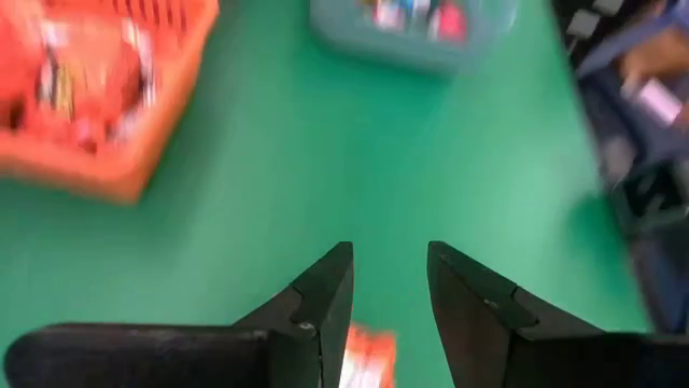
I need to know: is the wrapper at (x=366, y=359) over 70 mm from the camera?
yes
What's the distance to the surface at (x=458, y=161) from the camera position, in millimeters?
246 mm
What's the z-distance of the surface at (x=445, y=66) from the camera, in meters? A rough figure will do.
0.28 m
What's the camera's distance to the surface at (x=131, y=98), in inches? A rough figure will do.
6 in
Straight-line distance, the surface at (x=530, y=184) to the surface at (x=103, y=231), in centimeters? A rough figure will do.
27 cm
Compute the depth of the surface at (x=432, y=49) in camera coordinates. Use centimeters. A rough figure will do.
27 cm
